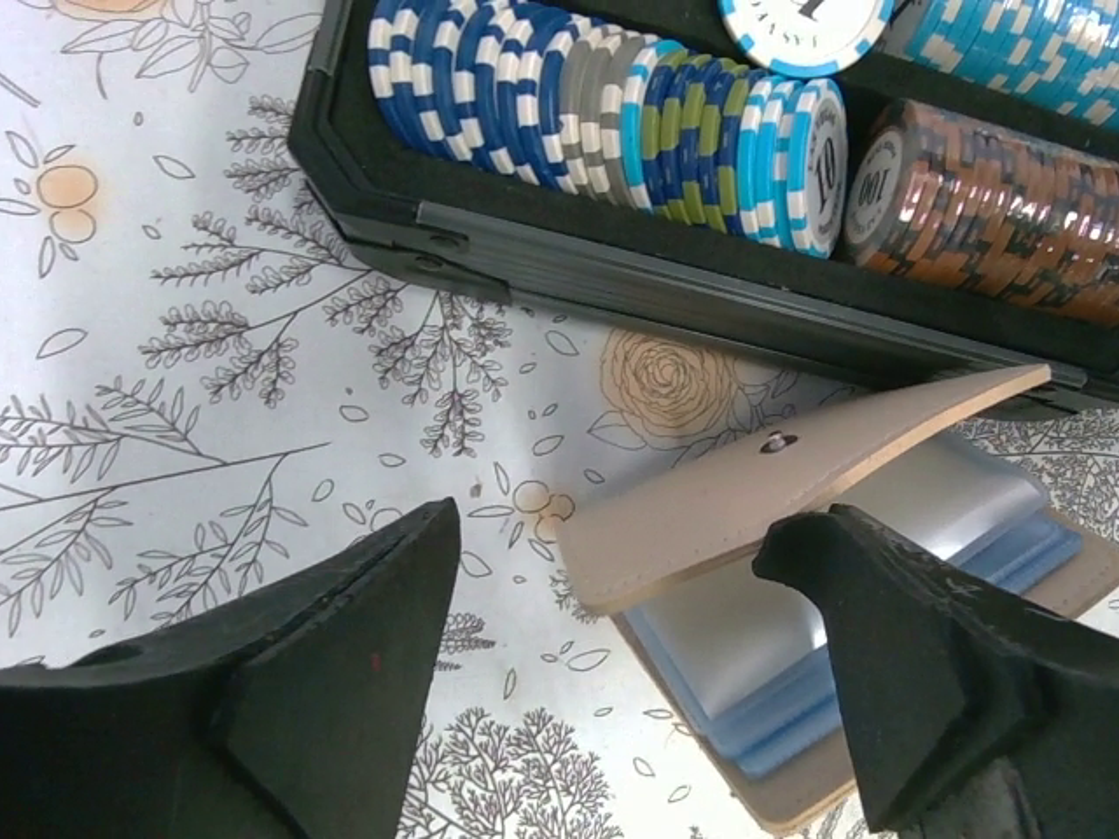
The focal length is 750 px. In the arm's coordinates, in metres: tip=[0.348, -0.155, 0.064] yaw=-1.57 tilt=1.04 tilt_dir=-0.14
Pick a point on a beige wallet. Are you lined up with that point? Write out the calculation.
Beige wallet: pixel (660, 533)
Going straight down, the gripper lands at: (619, 524)
Error right in the picture ≈ 0.005 m
Error up in the picture ≈ -0.002 m
Picture right, in the arm's axes = (cos(yaw), sin(yaw)) = (cos(-1.57), sin(-1.57)) = (0.001, -1.000)
Picture up, in the arm's axes = (-sin(yaw), cos(yaw)) = (1.000, 0.001)
Move = error right × picture right + error up × picture up = 0.005 × (0.001, -1.000) + (-0.002) × (1.000, 0.001) = (-0.002, -0.005) m
New position = tip + move = (0.348, -0.155) + (-0.002, -0.005) = (0.346, -0.160) m
Length of the move = √((-0.002)² + (-0.005)²) = 0.005 m
Lined up (within 0.02 m)? 0.005 < 0.02, so yes
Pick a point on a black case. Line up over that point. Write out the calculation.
Black case: pixel (500, 240)
Going straight down, the gripper lands at: (619, 524)
Error right in the picture ≈ -0.028 m
Error up in the picture ≈ 0.056 m
Picture right, in the arm's axes = (cos(yaw), sin(yaw)) = (cos(-1.57), sin(-1.57)) = (0.001, -1.000)
Picture up, in the arm's axes = (-sin(yaw), cos(yaw)) = (1.000, 0.001)
Move = error right × picture right + error up × picture up = -0.028 × (0.001, -1.000) + 0.056 × (1.000, 0.001) = (0.056, 0.028) m
New position = tip + move = (0.348, -0.155) + (0.056, 0.028) = (0.404, -0.127) m
Length of the move = √(0.056² + 0.028²) = 0.063 m
Lined up before moving (within 0.02 m)? 0.063 ≥ 0.02, so no
